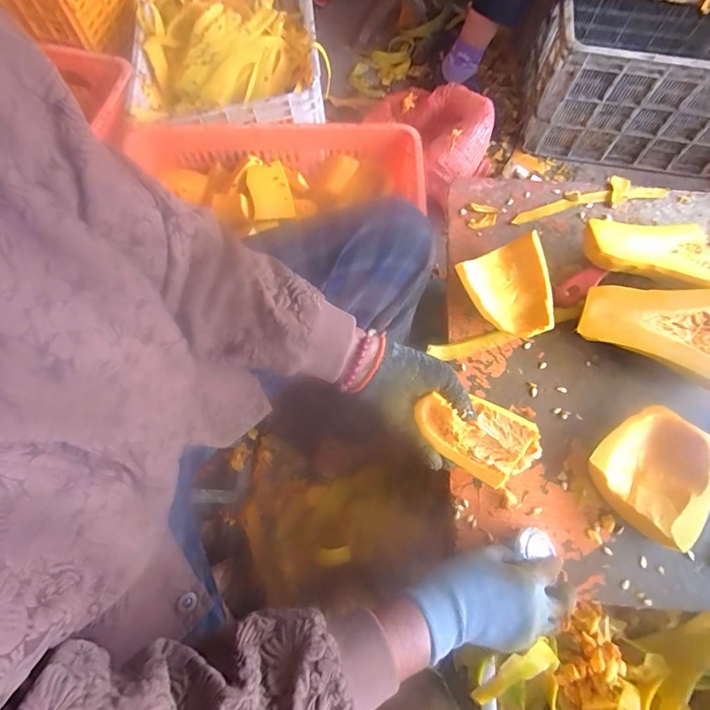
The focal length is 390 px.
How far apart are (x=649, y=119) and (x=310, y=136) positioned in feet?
2.63

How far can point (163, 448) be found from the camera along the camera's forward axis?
26.6cm

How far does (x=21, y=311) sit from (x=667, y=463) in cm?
58.1

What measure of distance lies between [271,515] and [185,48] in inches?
35.46

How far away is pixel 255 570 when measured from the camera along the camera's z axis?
64.5 centimetres

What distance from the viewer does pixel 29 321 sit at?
19.2 cm

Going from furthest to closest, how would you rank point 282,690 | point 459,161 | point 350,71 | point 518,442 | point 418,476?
1. point 350,71
2. point 459,161
3. point 418,476
4. point 518,442
5. point 282,690

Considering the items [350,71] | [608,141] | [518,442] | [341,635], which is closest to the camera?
[341,635]

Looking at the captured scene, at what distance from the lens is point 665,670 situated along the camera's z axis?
0.42m

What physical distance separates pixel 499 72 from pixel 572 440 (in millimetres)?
1135

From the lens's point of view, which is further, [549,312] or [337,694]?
[549,312]

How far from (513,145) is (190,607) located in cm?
119.5

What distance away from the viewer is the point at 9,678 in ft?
0.52

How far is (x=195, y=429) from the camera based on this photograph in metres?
0.33

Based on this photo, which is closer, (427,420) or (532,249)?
(427,420)

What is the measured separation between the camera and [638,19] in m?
0.97

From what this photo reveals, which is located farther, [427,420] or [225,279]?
[427,420]

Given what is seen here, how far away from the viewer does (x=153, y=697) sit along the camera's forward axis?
0.22 metres

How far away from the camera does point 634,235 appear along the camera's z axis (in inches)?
20.99

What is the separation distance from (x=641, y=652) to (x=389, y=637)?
0.34m

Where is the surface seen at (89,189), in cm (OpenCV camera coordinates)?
(-15.1, -9.4, 22.4)

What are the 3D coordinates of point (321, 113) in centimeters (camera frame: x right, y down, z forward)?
(-6.3, -46.3, 75.7)

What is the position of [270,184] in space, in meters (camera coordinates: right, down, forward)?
(-0.150, -0.305, 0.704)
